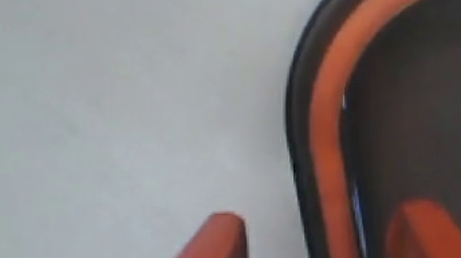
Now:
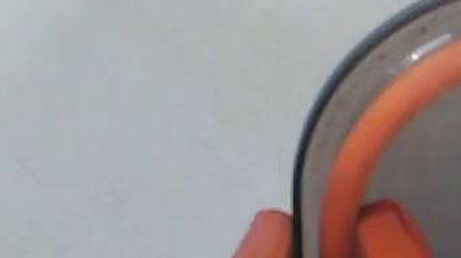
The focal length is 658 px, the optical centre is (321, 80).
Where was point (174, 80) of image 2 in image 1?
[18, 38]
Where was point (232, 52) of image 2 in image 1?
[98, 5]
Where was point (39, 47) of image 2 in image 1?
out of view
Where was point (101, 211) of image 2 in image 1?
out of view
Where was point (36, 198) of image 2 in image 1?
out of view
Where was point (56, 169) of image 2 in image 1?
out of view
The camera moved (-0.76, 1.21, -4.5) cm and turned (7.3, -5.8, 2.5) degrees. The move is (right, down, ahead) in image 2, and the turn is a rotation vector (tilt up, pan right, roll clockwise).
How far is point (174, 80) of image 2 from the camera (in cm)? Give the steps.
In image 1: (18, 38)
Lens distortion: small
With the camera's turn undone = (18, 38) rotated by (-7.3, 5.8, -2.5) degrees = (95, 133)
Parallax in x = 95 - 174 = -79 px
Pixels from centre = 95 - 321 = -226 px
Depth = (focal length × move right - pixels from centre × move ahead) / parallax = (658 × (-0.76) - (-226) × (-4.5)) / (-79) = (-500.08 - 1017) / (-79) = -1517.08 / (-79) = 19.2 cm
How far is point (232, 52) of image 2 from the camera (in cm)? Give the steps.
In image 1: (98, 5)
Lens distortion: small
With the camera's turn undone = (98, 5) rotated by (-7.3, 5.8, -2.5) degrees = (170, 98)
Parallax in x = 170 - 232 = -62 px
Pixels from centre = 170 - 321 = -151 px
Depth = (focal length × move right - pixels from centre × move ahead) / parallax = (658 × (-0.76) - (-151) × (-4.5)) / (-62) = (-500.08 - 679.5) / (-62) = -1179.58 / (-62) = 19.0 cm
